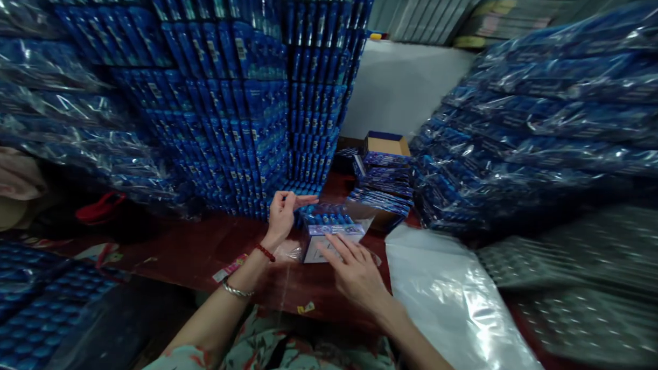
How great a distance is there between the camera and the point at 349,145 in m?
0.962

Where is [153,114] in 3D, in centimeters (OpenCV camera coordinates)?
(-31.0, -16.6, 25.4)

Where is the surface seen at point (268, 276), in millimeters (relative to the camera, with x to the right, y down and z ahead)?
(-153, 309, 418)

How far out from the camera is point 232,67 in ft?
0.683

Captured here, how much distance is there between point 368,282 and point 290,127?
0.465 m

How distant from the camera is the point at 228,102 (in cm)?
24.3

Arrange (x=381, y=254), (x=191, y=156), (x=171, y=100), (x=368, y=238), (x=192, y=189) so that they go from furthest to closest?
(x=368, y=238) > (x=381, y=254) > (x=192, y=189) > (x=191, y=156) > (x=171, y=100)

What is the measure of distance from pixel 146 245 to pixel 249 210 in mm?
297

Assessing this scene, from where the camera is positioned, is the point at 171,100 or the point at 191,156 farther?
the point at 191,156

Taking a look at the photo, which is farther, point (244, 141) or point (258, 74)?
point (244, 141)

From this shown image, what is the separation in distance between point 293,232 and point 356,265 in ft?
0.965

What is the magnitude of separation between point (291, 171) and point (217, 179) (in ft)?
0.782

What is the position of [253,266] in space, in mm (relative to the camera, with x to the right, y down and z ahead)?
(-128, 183, 273)

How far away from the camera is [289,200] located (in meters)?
0.325

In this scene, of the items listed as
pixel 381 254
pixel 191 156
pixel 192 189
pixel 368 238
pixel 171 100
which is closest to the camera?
pixel 171 100

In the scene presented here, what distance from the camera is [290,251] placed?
19.68 inches

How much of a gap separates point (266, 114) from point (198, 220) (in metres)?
0.472

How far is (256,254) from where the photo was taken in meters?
0.280

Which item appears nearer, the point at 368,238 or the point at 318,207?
the point at 318,207

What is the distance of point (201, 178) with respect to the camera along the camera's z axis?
390mm

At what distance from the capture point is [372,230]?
0.633 m

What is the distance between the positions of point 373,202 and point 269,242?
361 millimetres

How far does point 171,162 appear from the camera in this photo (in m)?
0.346
